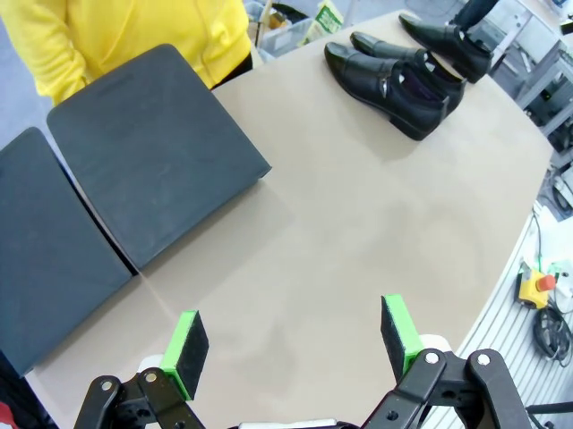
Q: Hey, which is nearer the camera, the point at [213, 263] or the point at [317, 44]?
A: The point at [213, 263].
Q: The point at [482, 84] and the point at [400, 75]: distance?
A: 15.3 inches.
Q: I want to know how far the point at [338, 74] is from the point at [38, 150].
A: 20.6 inches.
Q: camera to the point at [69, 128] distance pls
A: 13.3 inches.
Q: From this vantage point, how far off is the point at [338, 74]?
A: 22.7 inches.
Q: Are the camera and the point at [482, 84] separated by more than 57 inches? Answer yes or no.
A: No.
